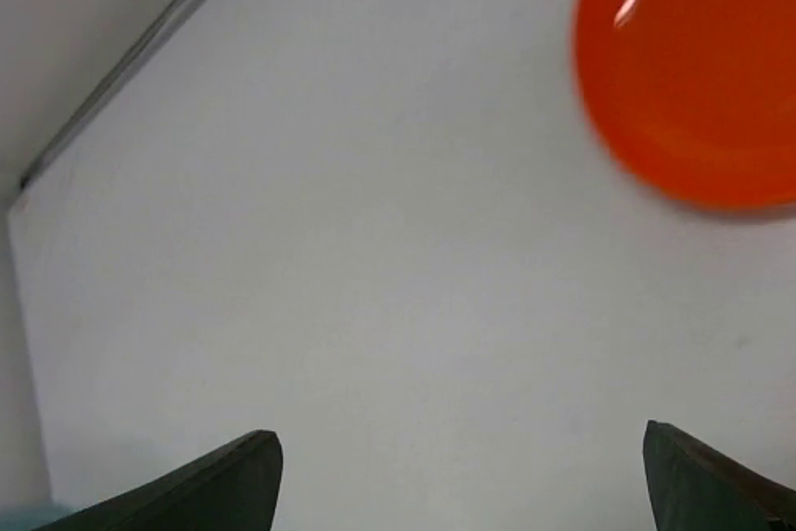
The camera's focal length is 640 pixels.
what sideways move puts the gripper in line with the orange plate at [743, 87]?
10cm right

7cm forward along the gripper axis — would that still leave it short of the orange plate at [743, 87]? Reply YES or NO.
YES

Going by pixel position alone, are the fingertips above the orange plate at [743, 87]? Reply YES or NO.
NO

